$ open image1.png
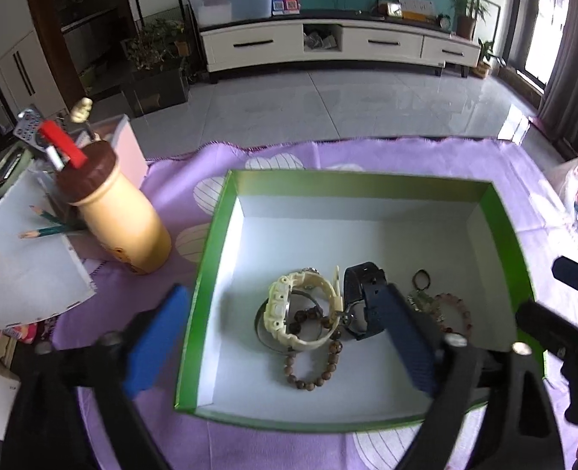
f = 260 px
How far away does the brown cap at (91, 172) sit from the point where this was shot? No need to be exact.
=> 6 inches.
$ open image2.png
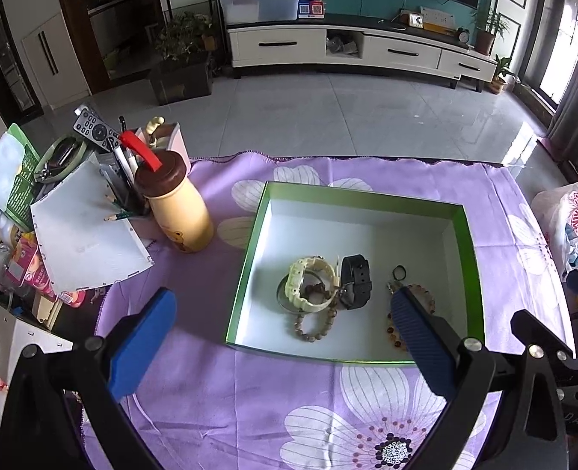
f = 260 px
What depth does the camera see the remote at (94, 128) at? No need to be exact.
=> 13 inches.
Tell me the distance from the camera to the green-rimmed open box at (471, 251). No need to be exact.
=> 11 inches.
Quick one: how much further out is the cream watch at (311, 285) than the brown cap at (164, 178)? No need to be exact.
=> 3 inches.
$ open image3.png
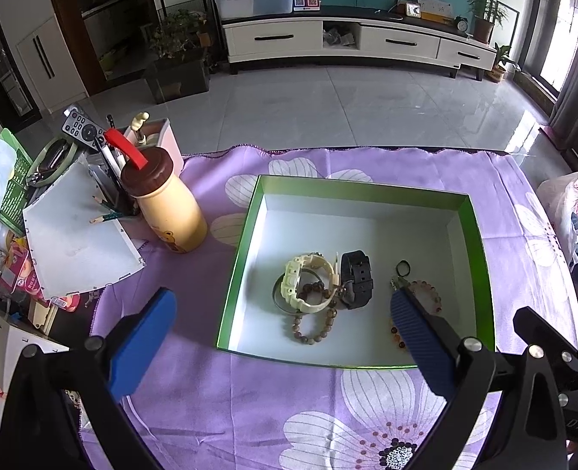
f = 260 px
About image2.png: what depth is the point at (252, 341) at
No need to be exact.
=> 12 inches.
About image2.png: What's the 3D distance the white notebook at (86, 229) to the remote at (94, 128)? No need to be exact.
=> 7 inches.
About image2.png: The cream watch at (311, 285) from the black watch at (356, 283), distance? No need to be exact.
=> 3 inches.
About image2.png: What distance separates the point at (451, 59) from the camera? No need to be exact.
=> 51 inches.
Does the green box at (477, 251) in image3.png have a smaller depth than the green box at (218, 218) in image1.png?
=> No.
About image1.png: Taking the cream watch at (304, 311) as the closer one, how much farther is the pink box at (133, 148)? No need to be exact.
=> 3 inches.
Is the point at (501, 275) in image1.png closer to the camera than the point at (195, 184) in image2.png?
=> Yes.
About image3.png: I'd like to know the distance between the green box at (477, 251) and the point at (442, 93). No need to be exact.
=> 65 inches.
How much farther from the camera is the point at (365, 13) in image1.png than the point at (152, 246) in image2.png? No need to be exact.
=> 35 inches.
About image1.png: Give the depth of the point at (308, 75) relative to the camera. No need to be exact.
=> 57 inches.
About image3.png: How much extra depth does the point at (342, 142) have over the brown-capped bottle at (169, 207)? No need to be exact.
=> 33 inches.
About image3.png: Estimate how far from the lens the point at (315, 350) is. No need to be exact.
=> 11 inches.
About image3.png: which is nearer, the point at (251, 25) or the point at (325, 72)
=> The point at (251, 25).
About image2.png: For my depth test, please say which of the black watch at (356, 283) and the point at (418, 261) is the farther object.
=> The point at (418, 261).
